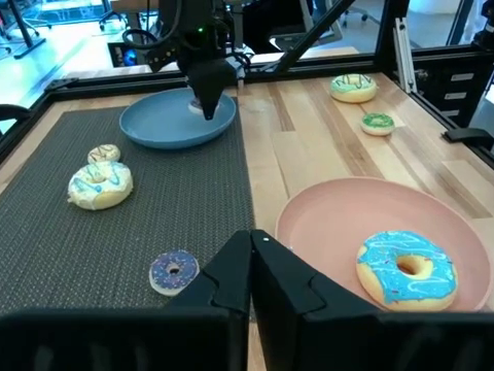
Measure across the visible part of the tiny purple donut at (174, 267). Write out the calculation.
Real span ≈ 4.9 cm
Opposite edges: (155, 288), (190, 253)
Span in the image = √((190 - 155)² + (288 - 253)²) = 49 px
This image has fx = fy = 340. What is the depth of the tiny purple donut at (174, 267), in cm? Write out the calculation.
Depth = focal length × real span / span in the image = 340 × 4.9 / 49 = 34.0 cm
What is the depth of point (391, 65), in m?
0.72
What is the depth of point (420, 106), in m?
0.60
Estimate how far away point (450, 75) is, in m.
0.74
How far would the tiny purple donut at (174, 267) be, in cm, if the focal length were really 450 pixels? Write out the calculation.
Depth = focal length × real span / span in the image = 450 × 4.9 / 49 = 45.0 cm
